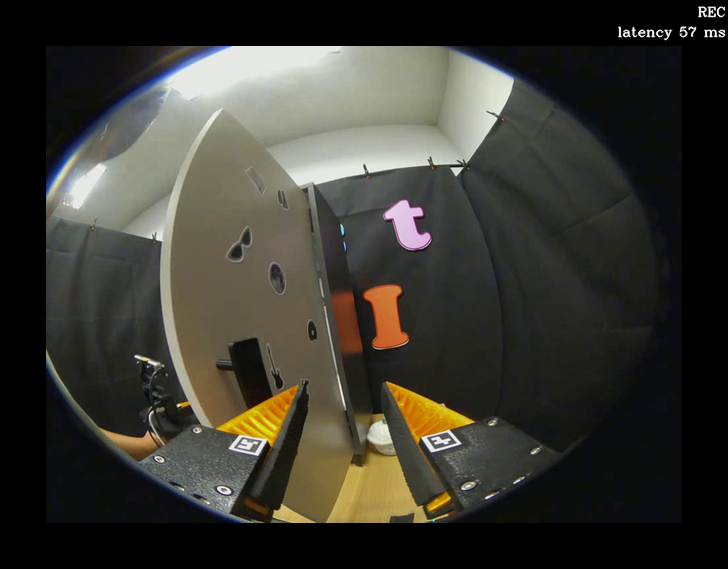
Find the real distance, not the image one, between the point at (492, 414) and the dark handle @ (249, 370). 107.1 centimetres
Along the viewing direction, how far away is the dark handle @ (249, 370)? 11.7 centimetres
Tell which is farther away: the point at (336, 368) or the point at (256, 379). the point at (336, 368)
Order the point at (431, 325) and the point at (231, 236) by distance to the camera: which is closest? the point at (231, 236)
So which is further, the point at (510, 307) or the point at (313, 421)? the point at (510, 307)
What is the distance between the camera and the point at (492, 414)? 66.6 centimetres
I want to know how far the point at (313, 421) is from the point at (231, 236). 30.0 centimetres
